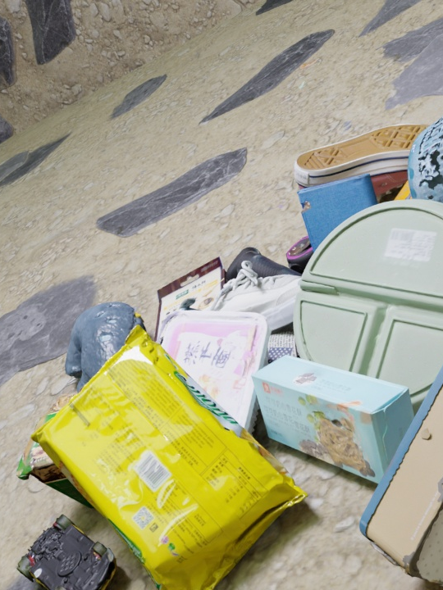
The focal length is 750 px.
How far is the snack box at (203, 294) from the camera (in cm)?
104.5
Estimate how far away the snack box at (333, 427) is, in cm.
70.1
